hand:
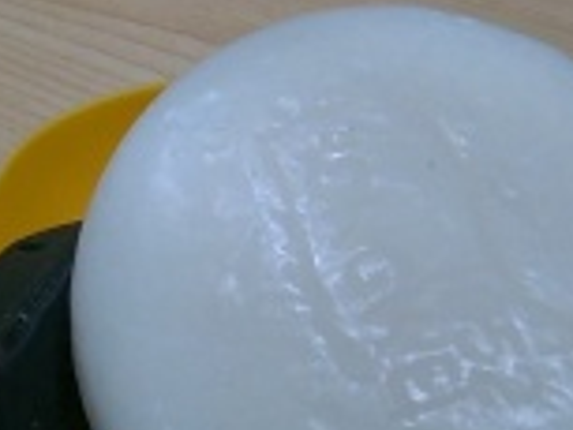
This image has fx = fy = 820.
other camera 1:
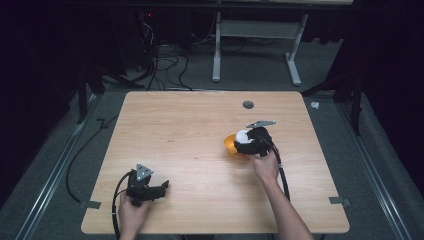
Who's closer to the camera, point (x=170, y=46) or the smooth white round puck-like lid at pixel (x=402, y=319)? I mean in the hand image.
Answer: the smooth white round puck-like lid at pixel (x=402, y=319)
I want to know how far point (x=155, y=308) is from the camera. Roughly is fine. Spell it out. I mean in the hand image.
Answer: seventy-four millimetres
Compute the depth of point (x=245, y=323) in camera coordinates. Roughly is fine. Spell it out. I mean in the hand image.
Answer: seventy-two millimetres
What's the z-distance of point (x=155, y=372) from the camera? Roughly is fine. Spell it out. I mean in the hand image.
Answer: seventy-two millimetres
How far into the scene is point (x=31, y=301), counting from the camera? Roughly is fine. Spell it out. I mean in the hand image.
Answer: eighty millimetres
